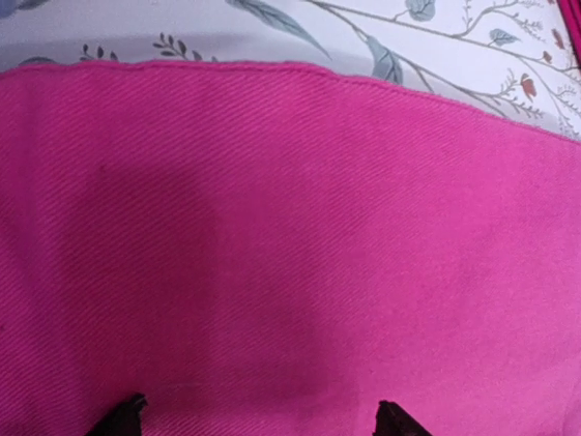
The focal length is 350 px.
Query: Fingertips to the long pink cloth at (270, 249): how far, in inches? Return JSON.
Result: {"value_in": 2.0}
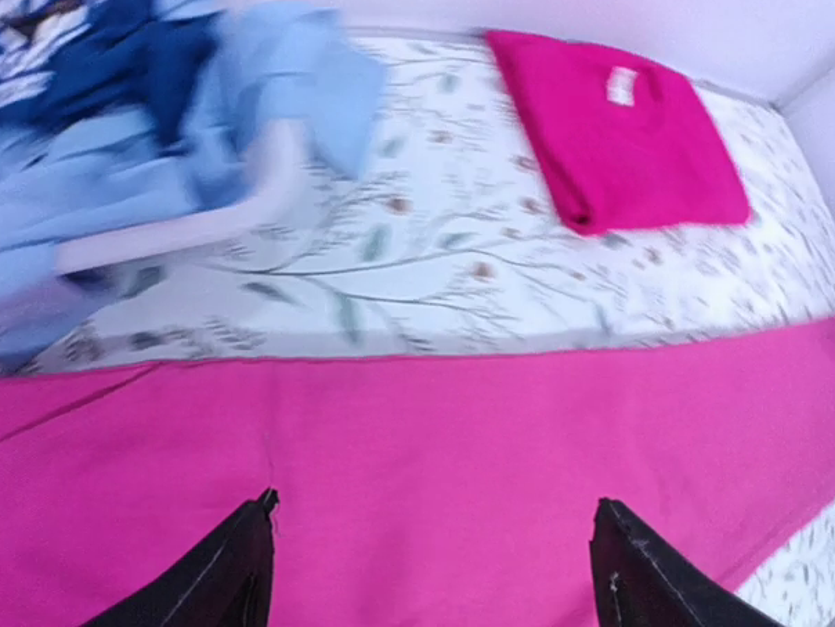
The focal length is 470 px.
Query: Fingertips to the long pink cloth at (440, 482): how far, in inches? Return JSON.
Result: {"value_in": 6.7}
